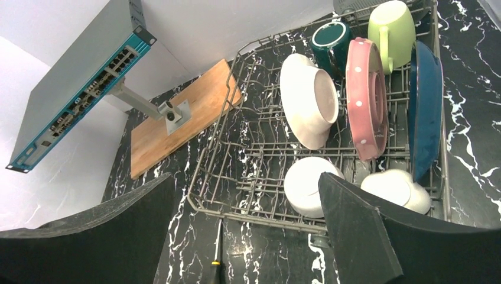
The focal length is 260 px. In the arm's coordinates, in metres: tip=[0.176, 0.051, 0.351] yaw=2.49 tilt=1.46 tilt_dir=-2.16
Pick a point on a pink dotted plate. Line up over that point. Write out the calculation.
Pink dotted plate: pixel (366, 88)
Where the gripper would land: (362, 257)
Offset right in the image ≈ 0.078 m
Offset up in the image ≈ 0.169 m
Image right, in the arm's axes = (cos(yaw), sin(yaw)) = (cos(2.49), sin(2.49)) = (-0.795, 0.606)
Image up, in the arm's axes = (-sin(yaw), cos(yaw)) = (-0.606, -0.795)
Move = offset right × image right + offset up × image up = 0.078 × (-0.795, 0.606) + 0.169 × (-0.606, -0.795) = (-0.164, -0.087) m
New position = tip + move = (0.176, 0.051) + (-0.164, -0.087) = (0.012, -0.036) m
Length of the move = √((-0.164)² + (-0.087)²) = 0.186 m
Lined up before moving (within 0.02 m)? 0.186 ≥ 0.02, so no
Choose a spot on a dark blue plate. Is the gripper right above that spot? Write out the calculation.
Dark blue plate: pixel (426, 74)
Where the gripper would land: (362, 257)
Offset right in the image ≈ 0.150 m
Offset up in the image ≈ 0.178 m
Image right, in the arm's axes = (cos(yaw), sin(yaw)) = (cos(2.49), sin(2.49)) = (-0.795, 0.606)
Image up, in the arm's axes = (-sin(yaw), cos(yaw)) = (-0.606, -0.795)
Move = offset right × image right + offset up × image up = 0.150 × (-0.795, 0.606) + 0.178 × (-0.606, -0.795) = (-0.227, -0.051) m
New position = tip + move = (0.176, 0.051) + (-0.227, -0.051) = (-0.051, 0.000) m
Length of the move = √((-0.227)² + (-0.051)²) = 0.233 m
Lined up (within 0.02 m)? 0.233 ≥ 0.02, so no
